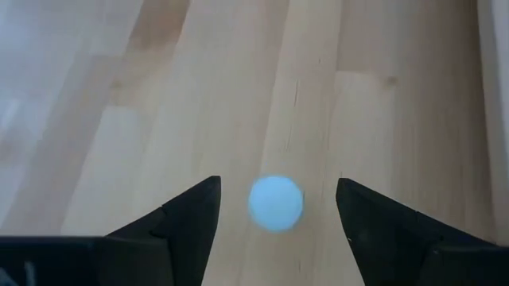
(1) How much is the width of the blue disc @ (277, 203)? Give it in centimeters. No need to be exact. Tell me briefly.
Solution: The estimated width of the blue disc @ (277, 203) is 3 centimeters.
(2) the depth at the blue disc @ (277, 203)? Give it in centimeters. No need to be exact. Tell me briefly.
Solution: Relative to the camera, the blue disc @ (277, 203) sits at a depth of 12 centimeters.
